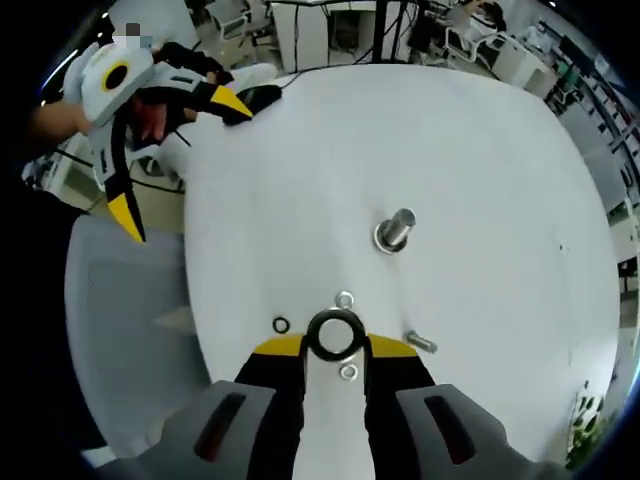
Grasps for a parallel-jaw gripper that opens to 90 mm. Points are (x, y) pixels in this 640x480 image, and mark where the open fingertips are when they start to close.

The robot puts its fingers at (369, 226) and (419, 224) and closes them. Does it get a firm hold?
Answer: Yes

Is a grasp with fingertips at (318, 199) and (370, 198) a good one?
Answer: No

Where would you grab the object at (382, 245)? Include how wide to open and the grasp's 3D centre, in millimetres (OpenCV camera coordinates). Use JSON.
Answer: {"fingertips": [[371, 230], [419, 230]], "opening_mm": 47, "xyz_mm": [64, -13, 190]}

